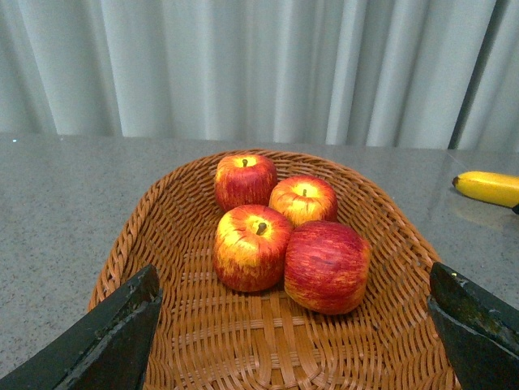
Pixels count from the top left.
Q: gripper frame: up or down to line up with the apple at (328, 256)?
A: It's down.
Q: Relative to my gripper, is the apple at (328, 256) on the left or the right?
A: Pretty sure it's right.
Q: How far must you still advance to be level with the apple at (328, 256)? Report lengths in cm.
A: Close to 10 cm.
